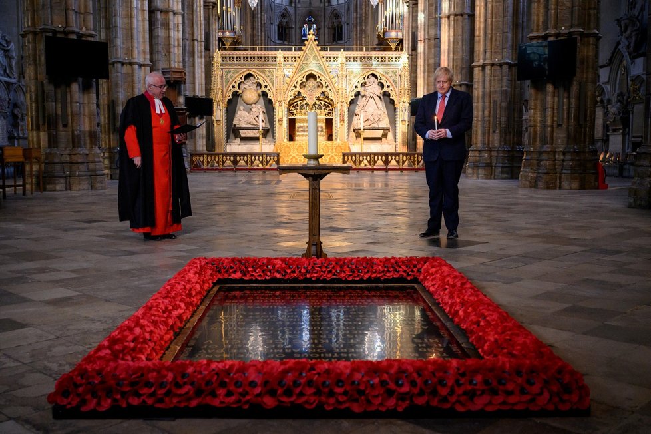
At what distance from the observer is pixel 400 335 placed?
3461 mm

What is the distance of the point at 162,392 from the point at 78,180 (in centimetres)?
1322

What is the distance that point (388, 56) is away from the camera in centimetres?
2916

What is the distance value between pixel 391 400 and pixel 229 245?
438 centimetres

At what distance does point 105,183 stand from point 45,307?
12.1 m

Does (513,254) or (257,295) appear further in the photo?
(513,254)

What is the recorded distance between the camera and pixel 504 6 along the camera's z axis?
63.4 feet

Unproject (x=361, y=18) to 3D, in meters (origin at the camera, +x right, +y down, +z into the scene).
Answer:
(2.56, -13.99, 45.12)

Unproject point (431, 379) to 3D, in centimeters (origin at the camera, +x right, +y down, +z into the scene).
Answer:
(42, 64, 253)

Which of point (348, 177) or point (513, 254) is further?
point (348, 177)

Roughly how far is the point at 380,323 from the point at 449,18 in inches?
862

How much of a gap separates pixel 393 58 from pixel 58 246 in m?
24.5

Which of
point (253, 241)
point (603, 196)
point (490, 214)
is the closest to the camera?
point (253, 241)

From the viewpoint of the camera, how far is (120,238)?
7270mm

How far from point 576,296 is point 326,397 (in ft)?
8.58

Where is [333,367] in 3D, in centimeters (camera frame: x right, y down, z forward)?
(3, 61, 258)

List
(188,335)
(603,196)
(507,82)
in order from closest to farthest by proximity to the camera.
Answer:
(188,335) → (603,196) → (507,82)

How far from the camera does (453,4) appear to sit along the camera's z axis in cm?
2352

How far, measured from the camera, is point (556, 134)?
14766 millimetres

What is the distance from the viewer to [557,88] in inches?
577

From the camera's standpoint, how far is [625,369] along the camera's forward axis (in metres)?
3.02

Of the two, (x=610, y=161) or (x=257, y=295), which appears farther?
(x=610, y=161)

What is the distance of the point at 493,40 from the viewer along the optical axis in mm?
19594
